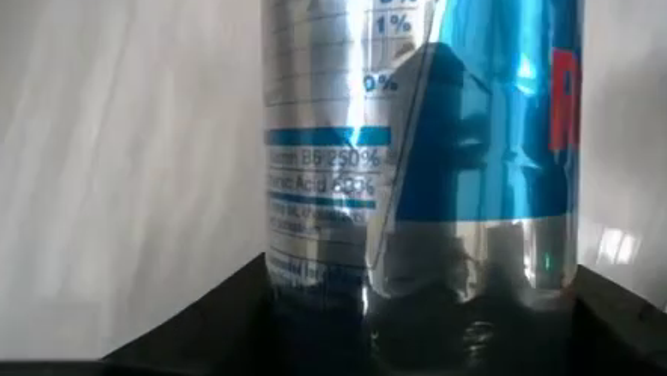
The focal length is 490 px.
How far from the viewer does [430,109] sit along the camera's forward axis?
68 mm

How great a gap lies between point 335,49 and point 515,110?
1.08 inches

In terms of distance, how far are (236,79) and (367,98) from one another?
3.50 inches

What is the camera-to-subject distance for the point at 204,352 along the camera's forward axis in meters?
0.06

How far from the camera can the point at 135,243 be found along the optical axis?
0.440ft

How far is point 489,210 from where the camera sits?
2.74 inches

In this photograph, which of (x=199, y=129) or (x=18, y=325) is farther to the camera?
(x=199, y=129)

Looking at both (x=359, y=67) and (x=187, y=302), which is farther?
(x=187, y=302)

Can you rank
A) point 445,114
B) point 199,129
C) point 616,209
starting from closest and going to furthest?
point 445,114 → point 199,129 → point 616,209

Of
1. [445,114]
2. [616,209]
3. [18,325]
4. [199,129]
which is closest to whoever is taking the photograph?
[445,114]

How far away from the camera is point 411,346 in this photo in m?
0.07

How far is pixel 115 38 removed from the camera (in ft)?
0.47

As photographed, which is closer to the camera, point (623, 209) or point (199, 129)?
point (199, 129)

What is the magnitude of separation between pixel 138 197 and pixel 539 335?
0.354 ft

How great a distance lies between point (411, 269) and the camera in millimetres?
70

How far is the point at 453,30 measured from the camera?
0.07 m

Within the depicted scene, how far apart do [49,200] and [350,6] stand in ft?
0.34

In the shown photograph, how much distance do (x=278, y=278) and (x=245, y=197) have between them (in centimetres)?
6.7

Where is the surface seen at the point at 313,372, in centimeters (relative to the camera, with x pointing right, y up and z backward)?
(-0.3, -2.9, -7.7)

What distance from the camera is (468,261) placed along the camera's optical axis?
0.07 metres

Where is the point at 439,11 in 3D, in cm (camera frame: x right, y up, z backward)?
(1.5, 2.4, -6.7)

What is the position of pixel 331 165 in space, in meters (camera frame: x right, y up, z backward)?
(0.000, 0.003, -0.073)

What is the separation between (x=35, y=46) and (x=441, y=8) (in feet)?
0.40
